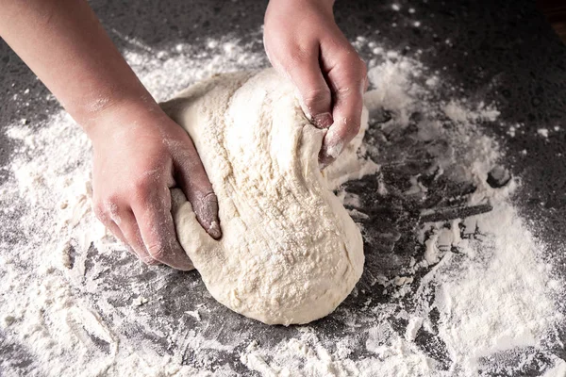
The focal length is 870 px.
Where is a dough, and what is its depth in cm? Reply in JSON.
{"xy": [265, 202], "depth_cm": 72.1}
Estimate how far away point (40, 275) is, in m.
0.767
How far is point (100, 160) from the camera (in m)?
0.747
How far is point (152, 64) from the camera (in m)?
0.933
